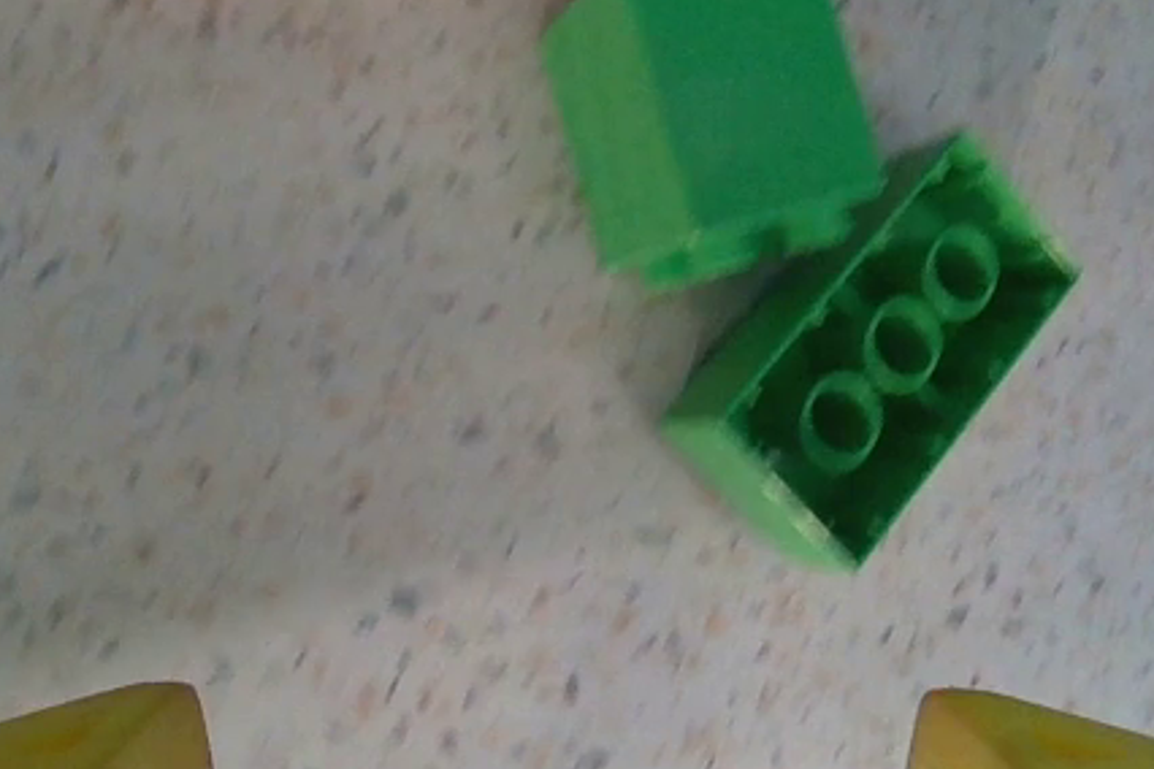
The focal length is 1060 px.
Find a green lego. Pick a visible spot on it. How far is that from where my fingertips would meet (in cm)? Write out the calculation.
Where the fingertips would meet: at (555, 746), depth ≈ 9.3 cm
Green lego: at (822, 412), depth ≈ 15.7 cm
Forward = object depth - fingertip depth = 15.7 - 9.3 = 6.4 cm
Right of the fingertips ≈ 4.1 cm
Down from the fingertips ≈ -2.6 cm
Straight-line distance = √(forward² + right² + down²) = √(6.4² + 4.1² + (-2.6)²) = 8.0 cm
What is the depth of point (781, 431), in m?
0.153
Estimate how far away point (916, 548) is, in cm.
18.1
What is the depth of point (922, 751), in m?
0.090
